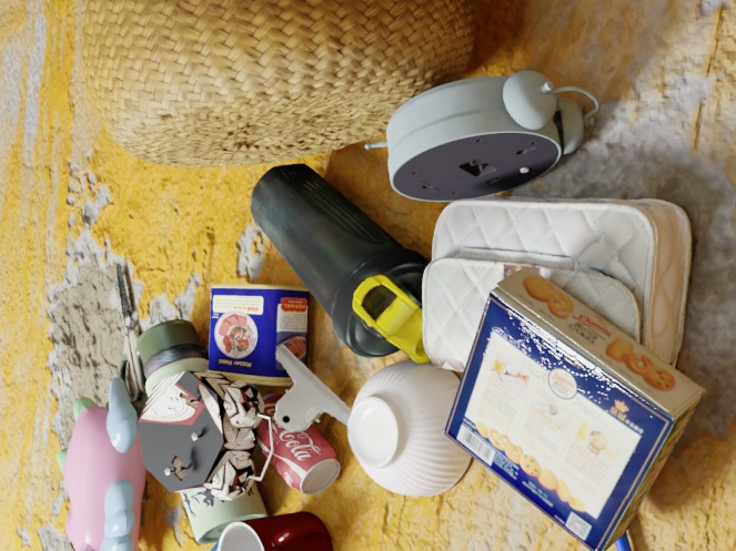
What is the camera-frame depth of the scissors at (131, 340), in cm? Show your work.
Edges: (122, 263), (135, 401)
Actual size across the line of sight: about 16.2 cm
Size in the image = sqrt((135 - 122)^2 + (401 - 263)^2) = 139 px
Focal length: about 1020 px
Distance from the camera = focal length * actual size / size in the image = 1020 * 16.2 / 139 = 118.9 cm
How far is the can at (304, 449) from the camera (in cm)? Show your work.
Edges: (263, 400), (331, 485)
Actual size across the line of sight: about 10.2 cm
Size in the image = sqrt((331 - 263)^2 + (485 - 400)^2) = 109 px
Distance from the camera = focal length * actual size / size in the image = 1020 * 10.2 / 109 = 95.4 cm
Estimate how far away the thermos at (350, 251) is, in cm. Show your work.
Edges: (286, 165), (427, 361)
Actual size across the line of sight: about 20.6 cm
Size in the image = sqrt((427 - 286)^2 + (361 - 165)^2) = 241 px
Distance from the camera = focal length * actual size / size in the image = 1020 * 20.6 / 241 = 87.2 cm
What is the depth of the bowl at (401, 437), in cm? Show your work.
Edges: (408, 360), (408, 496)
Actual size across the line of sight: about 11.3 cm
Size in the image = 496 - 360 = 136 px
Distance from the camera = focal length * actual size / size in the image = 1020 * 11.3 / 136 = 84.8 cm
